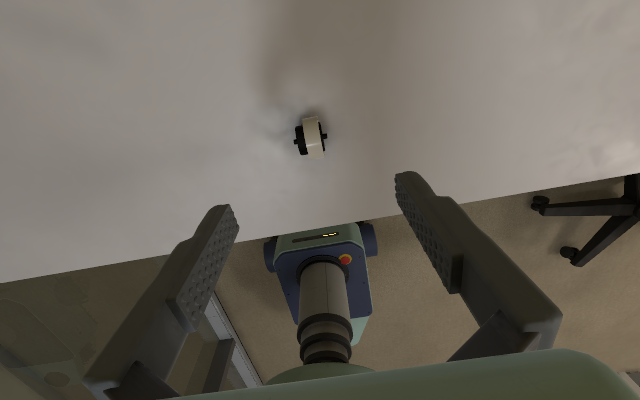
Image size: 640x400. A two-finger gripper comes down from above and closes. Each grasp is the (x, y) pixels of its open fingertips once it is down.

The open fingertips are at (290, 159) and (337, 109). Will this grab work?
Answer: Yes

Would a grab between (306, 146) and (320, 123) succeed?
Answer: No

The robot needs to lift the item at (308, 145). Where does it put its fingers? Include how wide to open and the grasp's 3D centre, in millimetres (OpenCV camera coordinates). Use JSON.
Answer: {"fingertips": [[286, 138], [335, 130]], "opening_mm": 43, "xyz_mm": [-8, -56, 234]}

